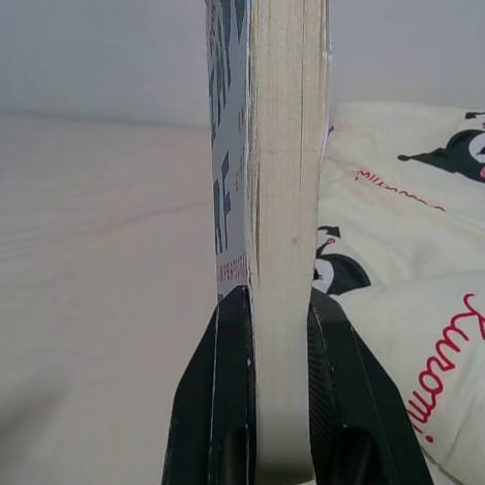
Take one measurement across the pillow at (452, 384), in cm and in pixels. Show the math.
Real span: about 18.4 cm
Edges: (452, 275), (452, 475)
Span in the image = 475 - 275 = 200 px
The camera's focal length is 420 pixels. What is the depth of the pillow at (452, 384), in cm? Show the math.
Depth = focal length * real span / span in the image = 420 * 18.4 / 200 = 38.6 cm
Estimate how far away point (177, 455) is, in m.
0.062
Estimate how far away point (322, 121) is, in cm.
8.6
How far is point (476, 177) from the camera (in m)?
0.651
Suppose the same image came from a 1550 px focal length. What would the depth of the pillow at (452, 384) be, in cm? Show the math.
Depth = focal length * real span / span in the image = 1550 * 18.4 / 200 = 142.6 cm
